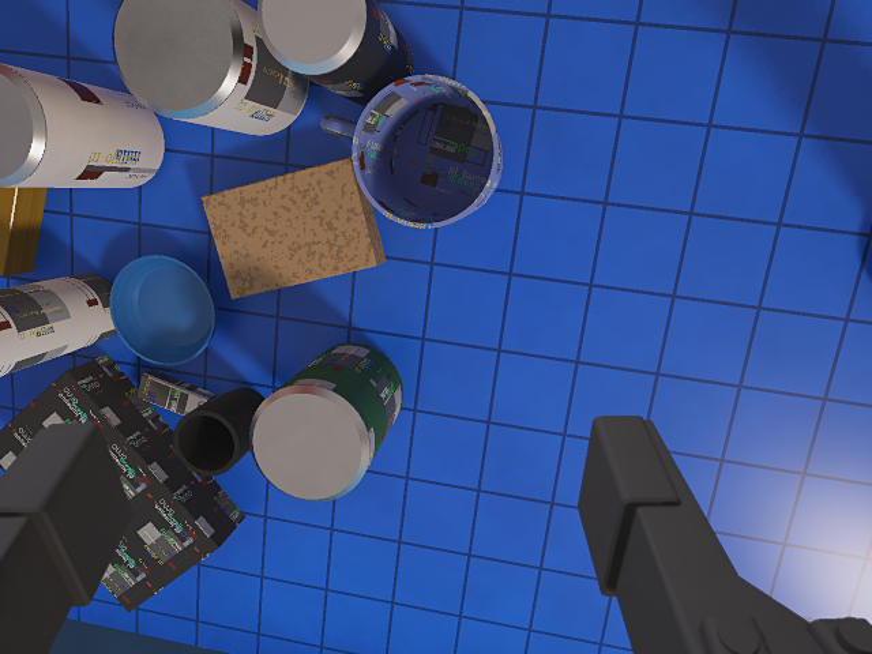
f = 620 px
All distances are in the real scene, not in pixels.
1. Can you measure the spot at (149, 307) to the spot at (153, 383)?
0.06 metres.
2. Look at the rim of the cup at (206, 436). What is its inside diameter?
0.04 metres.
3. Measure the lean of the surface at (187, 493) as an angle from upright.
0°.
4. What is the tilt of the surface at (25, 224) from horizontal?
90°.
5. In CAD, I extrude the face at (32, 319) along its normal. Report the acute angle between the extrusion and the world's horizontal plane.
0°.
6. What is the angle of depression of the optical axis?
75°.
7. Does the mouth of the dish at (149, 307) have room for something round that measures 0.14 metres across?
No.
